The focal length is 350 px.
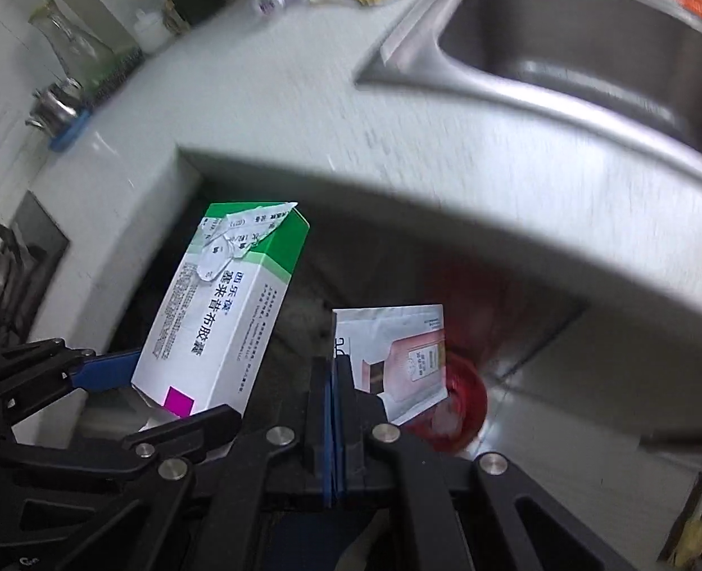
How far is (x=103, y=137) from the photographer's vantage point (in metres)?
0.368

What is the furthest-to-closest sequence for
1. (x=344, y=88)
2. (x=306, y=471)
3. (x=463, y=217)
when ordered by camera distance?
(x=344, y=88), (x=463, y=217), (x=306, y=471)

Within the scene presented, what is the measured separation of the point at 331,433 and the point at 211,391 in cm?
6.1

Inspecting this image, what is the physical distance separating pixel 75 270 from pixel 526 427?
3.058 ft

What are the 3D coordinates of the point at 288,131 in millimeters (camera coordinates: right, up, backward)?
(-45, 113, -233)

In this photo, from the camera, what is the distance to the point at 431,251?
27.6 centimetres

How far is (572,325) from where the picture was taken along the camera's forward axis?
0.945ft

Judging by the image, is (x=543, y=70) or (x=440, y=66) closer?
(x=440, y=66)

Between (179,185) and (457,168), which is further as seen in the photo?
(179,185)

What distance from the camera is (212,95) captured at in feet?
0.966

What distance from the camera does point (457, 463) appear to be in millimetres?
75

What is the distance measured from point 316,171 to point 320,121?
1.83 inches

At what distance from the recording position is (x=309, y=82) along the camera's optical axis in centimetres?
25.1

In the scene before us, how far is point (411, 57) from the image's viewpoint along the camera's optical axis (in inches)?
8.83

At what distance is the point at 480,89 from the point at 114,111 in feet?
1.701

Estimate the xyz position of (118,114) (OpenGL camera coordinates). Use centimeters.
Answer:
(-34.5, 25.6, -38.1)

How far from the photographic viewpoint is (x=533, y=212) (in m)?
0.160

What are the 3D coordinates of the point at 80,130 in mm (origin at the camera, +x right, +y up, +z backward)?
(-473, 273, -419)

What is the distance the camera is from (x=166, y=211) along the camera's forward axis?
0.909ft

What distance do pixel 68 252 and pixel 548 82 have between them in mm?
687

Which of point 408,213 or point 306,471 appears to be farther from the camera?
point 408,213

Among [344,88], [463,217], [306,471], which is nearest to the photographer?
[306,471]

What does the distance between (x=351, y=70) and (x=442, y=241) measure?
0.529 feet
